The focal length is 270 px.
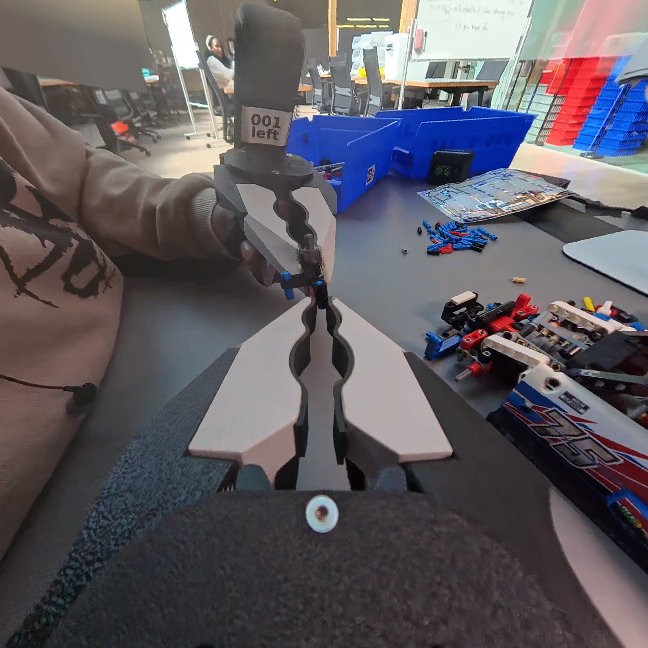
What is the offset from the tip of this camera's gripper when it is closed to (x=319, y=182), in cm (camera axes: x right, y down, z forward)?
(-0.4, -10.3, 7.3)

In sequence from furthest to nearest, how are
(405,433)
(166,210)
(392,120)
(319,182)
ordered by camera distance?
(392,120)
(166,210)
(319,182)
(405,433)

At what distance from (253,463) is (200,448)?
1.3 cm

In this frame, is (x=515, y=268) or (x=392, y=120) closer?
(x=515, y=268)

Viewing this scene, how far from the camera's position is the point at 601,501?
14.6 centimetres

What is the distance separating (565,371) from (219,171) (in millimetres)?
266

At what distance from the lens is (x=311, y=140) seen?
0.644 meters

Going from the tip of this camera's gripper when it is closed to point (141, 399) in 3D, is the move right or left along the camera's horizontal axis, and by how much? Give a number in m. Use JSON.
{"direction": "left", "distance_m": 0.138}

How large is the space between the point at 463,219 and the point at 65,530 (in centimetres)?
53.8

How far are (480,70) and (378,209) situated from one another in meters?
3.786

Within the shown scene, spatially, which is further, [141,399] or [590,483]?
[141,399]

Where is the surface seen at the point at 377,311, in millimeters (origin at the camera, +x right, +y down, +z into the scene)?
(55, -13, 277)

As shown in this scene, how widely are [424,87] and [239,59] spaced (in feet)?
11.761

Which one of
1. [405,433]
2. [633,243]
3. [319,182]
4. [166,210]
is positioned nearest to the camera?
[405,433]

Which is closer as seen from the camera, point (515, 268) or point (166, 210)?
point (166, 210)

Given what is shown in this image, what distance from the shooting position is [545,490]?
15.5 centimetres

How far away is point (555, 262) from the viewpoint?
33.6 centimetres

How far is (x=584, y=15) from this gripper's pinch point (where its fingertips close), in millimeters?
5562

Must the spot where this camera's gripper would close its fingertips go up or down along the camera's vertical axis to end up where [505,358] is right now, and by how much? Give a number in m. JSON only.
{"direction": "down", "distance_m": 0.040}

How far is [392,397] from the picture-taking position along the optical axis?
7.8cm

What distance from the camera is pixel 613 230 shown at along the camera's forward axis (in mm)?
400

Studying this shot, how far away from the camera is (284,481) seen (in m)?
0.161

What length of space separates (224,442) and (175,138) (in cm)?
610.4

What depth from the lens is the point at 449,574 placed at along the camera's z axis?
0.140ft

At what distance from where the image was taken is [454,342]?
232mm

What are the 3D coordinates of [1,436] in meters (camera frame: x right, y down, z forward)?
(-0.181, 0.063, 0.152)

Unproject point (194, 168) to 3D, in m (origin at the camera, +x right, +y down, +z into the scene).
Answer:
(-1.554, -1.862, 3.264)
